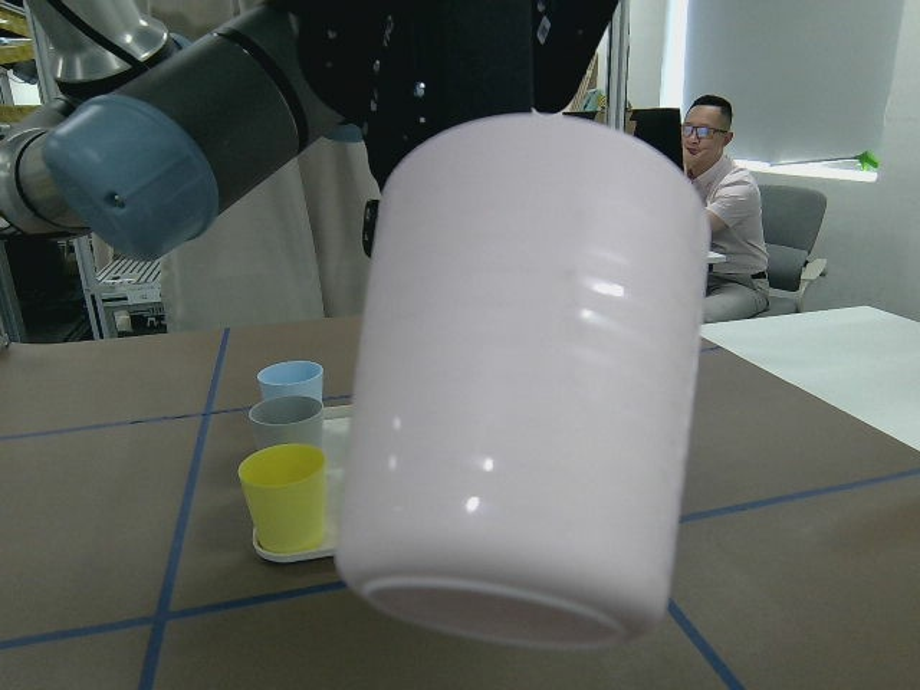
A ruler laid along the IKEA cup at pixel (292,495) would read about 9.6 centimeters.
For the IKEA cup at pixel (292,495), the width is 6.7 centimeters.
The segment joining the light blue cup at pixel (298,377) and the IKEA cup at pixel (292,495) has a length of 27.7 centimeters.
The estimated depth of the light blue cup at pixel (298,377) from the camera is 82.8 centimeters.
